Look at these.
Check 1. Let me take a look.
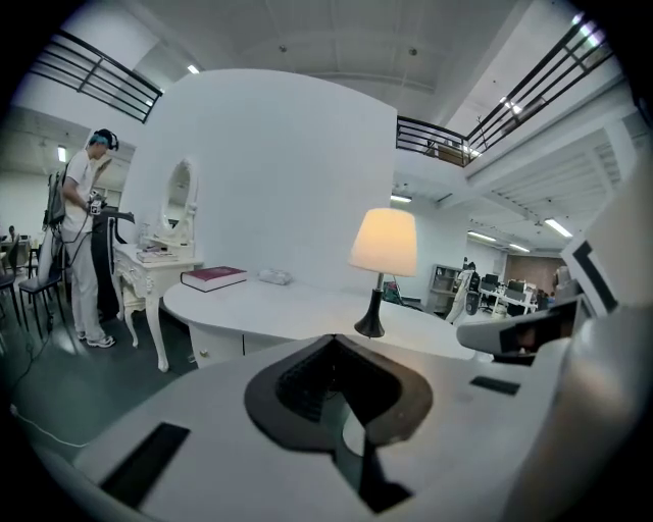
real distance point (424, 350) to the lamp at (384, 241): 33 cm
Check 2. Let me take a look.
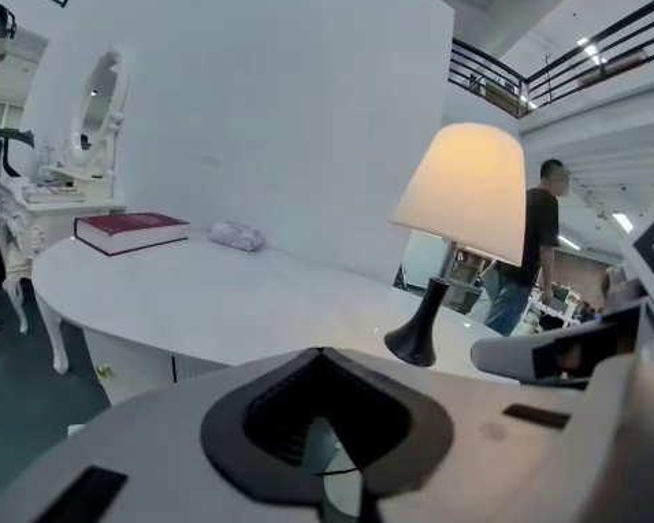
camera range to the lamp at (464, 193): 22 cm
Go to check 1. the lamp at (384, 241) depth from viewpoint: 37 cm
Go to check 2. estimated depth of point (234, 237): 61 cm
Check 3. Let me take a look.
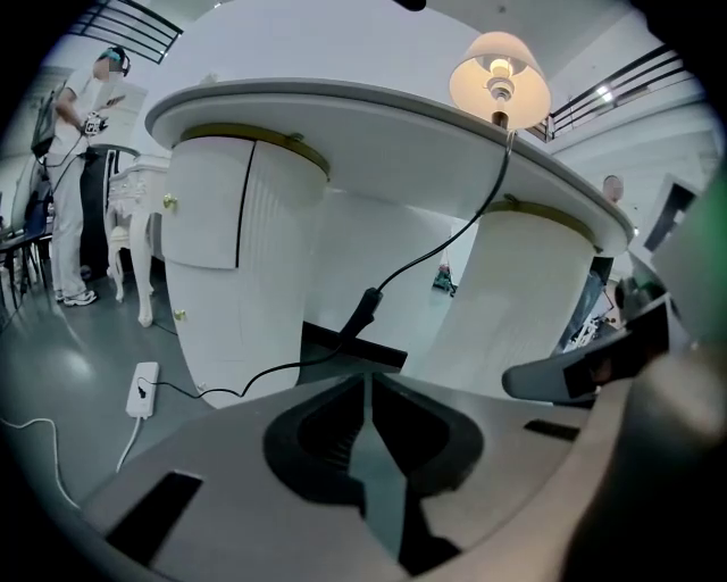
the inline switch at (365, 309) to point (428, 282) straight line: 62 cm
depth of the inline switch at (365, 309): 15 cm
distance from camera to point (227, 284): 26 cm
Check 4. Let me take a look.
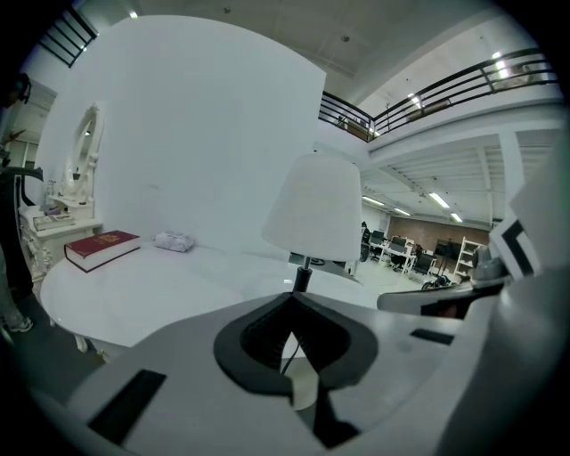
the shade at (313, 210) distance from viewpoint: 20 cm
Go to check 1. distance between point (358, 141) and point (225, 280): 109 cm
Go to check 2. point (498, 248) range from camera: 20 cm
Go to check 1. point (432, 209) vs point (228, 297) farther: Point (432, 209)
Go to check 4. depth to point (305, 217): 20 cm
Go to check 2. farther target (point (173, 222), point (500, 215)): Point (173, 222)
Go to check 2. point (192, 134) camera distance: 64 cm
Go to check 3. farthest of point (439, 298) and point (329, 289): Point (439, 298)
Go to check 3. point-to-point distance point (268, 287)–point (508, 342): 49 cm
